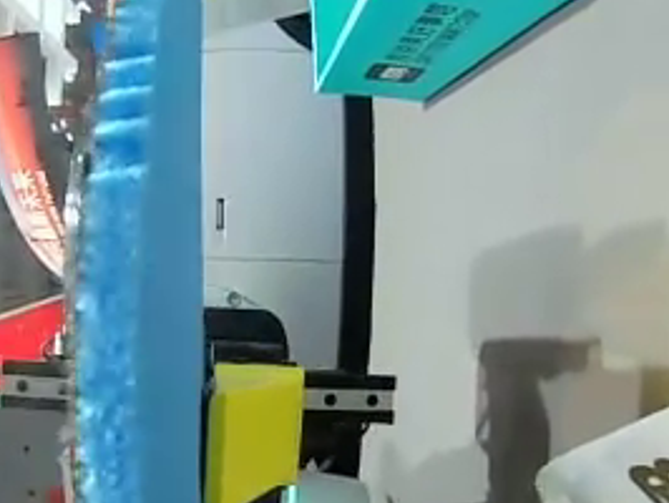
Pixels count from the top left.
From the lens, the surface at 577,8 is about 12.9 inches away.
From the lens, the surface at 260,242 is about 100.2 inches away.
From the lens, the surface at 474,471 is about 19.0 inches away.
From the lens, the surface at 471,255 is about 21.2 inches away.
From the lens, the surface at 489,270 is about 19.6 inches away.
